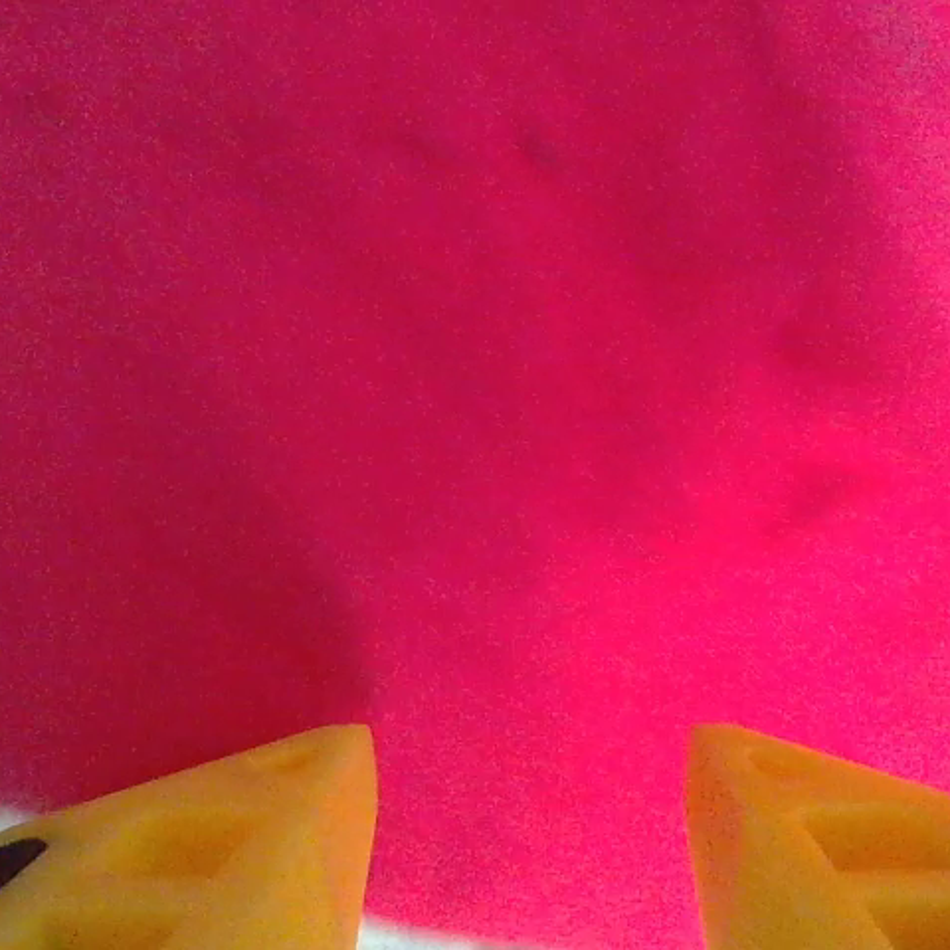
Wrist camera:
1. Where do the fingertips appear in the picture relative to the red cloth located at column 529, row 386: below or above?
below
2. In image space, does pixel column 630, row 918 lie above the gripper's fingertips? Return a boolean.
false
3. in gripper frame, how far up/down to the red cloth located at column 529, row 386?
up 0.041 meters
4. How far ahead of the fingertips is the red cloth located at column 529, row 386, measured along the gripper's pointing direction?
roughly 0.022 meters
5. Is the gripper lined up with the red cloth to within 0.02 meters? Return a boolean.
false
